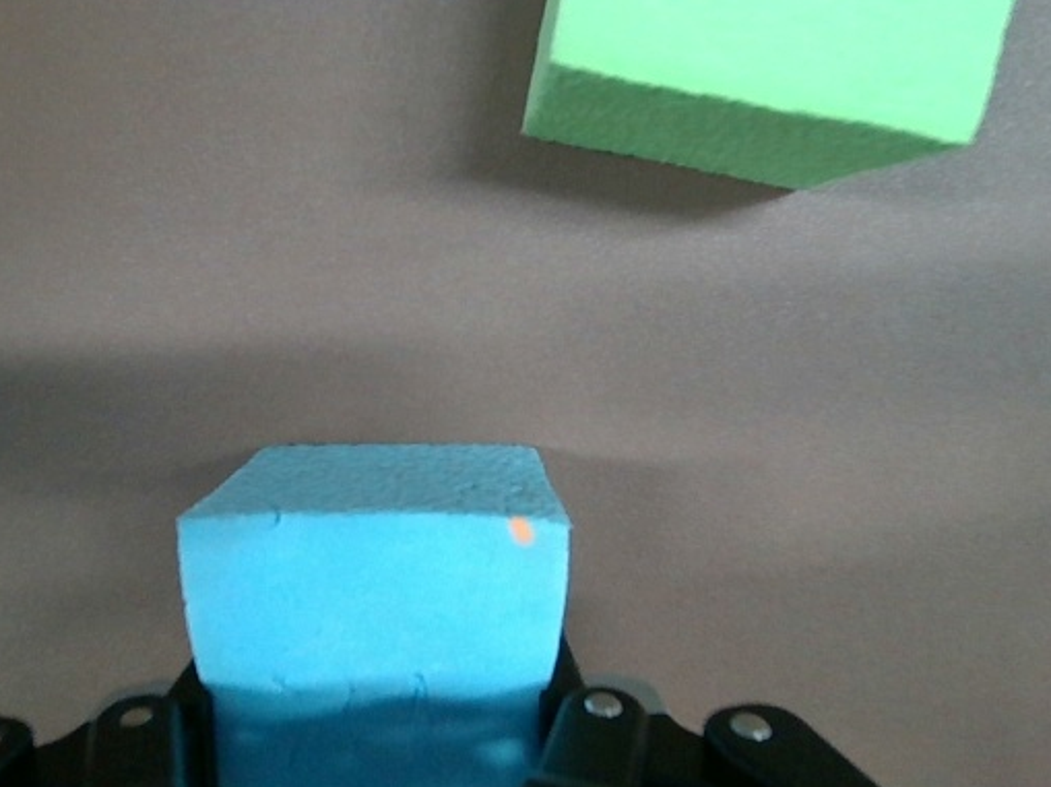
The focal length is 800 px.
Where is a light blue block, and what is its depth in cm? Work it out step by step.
Position in the image: (378, 587)
Opposite edges: (190, 638), (558, 638)
Span in the image = 558 - 190 = 368 px
Physical span ≈ 5.4 cm
Distance = focal length × physical span / span in the image = 800 × 5.4 / 368 = 11.7 cm
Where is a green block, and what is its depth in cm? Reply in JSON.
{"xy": [777, 13], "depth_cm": 10.8}
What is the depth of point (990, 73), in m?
0.11
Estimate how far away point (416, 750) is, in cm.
11.8
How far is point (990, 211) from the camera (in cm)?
16.5
